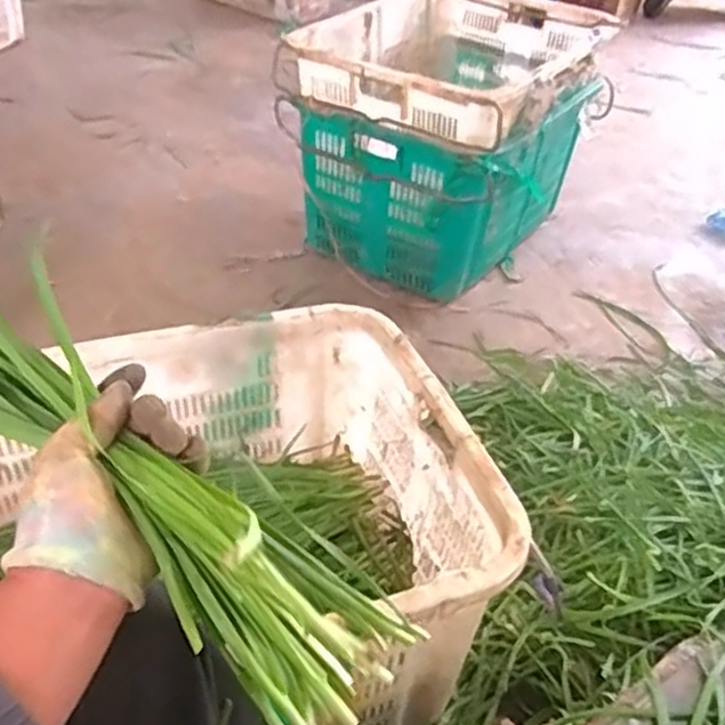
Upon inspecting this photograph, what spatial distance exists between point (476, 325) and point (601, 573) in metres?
0.753

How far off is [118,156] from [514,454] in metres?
1.608

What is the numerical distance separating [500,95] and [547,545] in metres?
0.795

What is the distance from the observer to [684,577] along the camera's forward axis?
101.6cm

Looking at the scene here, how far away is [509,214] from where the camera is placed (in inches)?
69.36

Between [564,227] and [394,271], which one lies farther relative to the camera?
[564,227]

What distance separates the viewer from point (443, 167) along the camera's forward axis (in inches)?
59.80

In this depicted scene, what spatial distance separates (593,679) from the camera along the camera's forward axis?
3.133 feet

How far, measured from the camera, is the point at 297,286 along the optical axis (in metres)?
1.790

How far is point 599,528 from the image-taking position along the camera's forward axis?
1.089 metres

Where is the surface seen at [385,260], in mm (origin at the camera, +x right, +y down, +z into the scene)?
(51, -222, 1726)

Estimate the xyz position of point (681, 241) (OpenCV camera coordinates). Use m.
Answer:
(0.845, -0.321, 2.063)

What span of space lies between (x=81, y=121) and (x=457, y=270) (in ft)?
4.805

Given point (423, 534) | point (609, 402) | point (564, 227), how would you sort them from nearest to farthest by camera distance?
point (423, 534) → point (609, 402) → point (564, 227)

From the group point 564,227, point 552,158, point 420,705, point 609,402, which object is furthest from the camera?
point 564,227

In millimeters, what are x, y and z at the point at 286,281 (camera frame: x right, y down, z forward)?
(-172, -183, 1787)

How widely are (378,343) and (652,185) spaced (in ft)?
5.531

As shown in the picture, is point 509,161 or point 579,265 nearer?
point 509,161

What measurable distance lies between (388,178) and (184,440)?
48.72 inches

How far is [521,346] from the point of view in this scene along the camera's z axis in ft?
5.325

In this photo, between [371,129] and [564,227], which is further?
[564,227]

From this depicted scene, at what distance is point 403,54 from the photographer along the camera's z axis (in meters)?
2.039

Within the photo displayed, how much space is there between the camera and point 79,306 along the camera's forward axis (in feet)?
4.949
